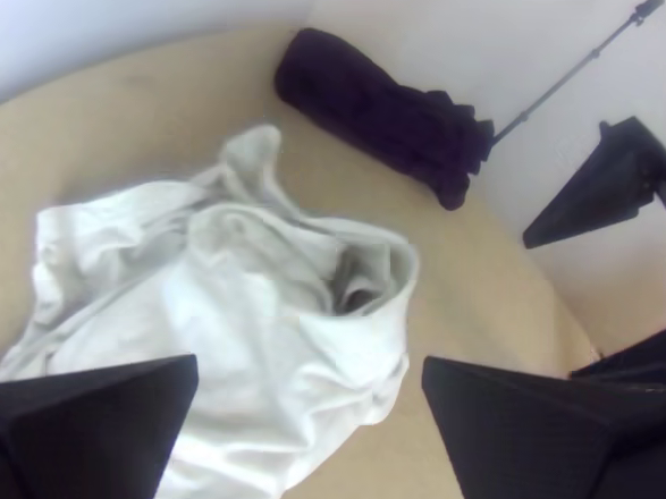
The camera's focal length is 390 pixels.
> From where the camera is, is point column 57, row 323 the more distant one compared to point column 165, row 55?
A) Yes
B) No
B
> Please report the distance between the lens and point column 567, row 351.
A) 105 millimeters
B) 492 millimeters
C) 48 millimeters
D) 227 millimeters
B
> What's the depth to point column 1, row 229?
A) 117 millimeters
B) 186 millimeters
B
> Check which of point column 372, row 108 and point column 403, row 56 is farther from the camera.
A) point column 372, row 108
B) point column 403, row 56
B
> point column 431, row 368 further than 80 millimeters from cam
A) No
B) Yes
B
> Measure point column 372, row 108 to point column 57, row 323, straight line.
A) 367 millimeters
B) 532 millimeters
A
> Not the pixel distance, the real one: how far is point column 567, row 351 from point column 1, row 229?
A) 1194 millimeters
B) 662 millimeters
B
